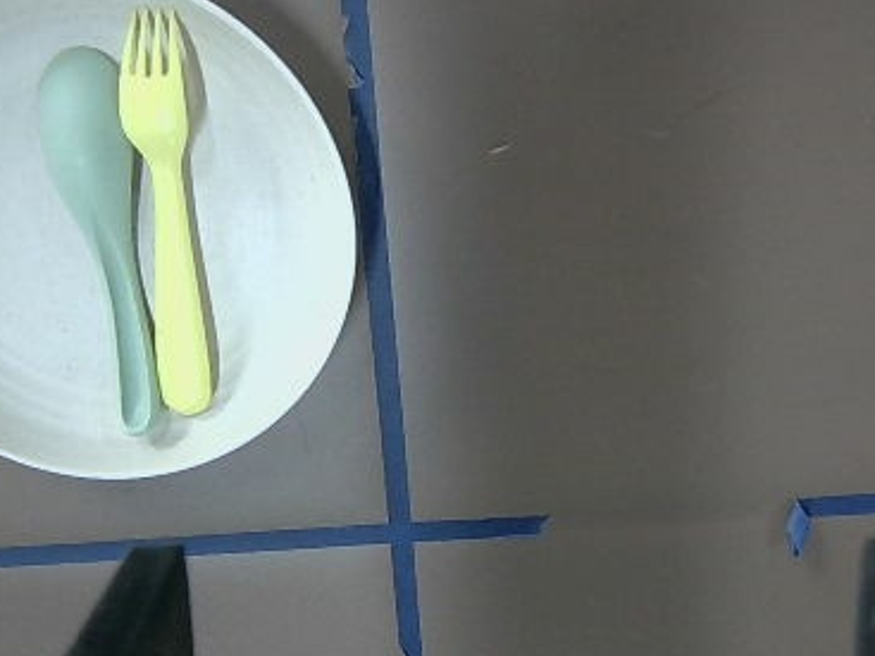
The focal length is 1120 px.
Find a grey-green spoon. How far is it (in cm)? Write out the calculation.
Pixel: (91, 158)
Endpoints: (68, 51), (145, 427)
Apparent size = √((145 - 68)² + (427 - 51)²) = 384 px
Physical size ≈ 14.7 cm
Distance = focal length × physical size / apparent size = 1120 × 14.7 / 384 = 42.9 cm
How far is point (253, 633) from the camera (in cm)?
49.8
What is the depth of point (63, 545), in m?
0.485
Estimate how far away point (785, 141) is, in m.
0.425
